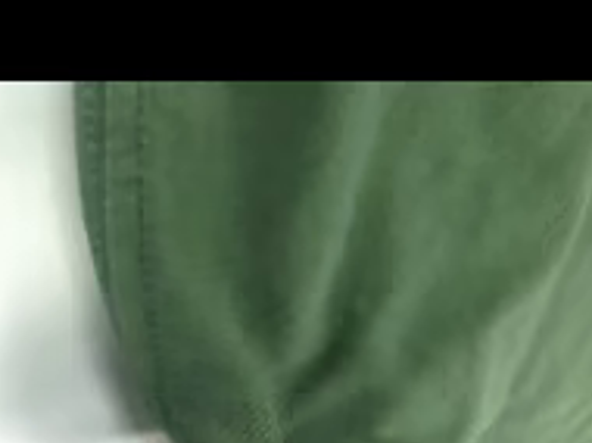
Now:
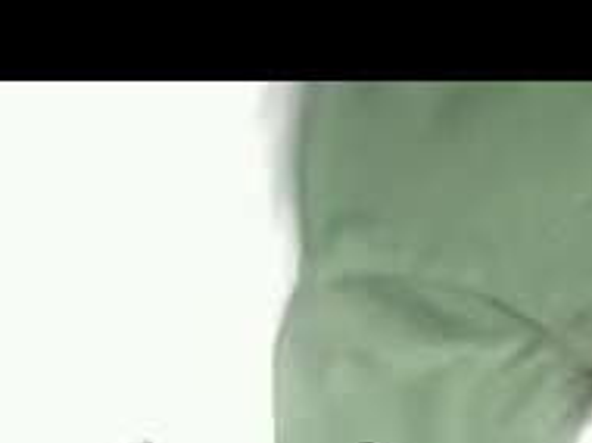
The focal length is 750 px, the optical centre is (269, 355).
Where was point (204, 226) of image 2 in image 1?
out of view
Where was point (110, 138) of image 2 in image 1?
out of view
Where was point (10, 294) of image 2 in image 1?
out of view
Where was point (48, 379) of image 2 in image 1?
out of view
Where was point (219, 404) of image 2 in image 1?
out of view
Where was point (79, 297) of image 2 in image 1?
out of view
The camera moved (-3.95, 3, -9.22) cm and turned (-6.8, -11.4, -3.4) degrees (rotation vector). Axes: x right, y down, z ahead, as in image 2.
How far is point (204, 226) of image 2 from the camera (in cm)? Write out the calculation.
Match in image 1: out of view, so can't triangulate
Depth ≈ 21.8 cm
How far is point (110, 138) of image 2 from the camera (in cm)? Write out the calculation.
Match in image 1: out of view, so can't triangulate
Depth ≈ 18.9 cm
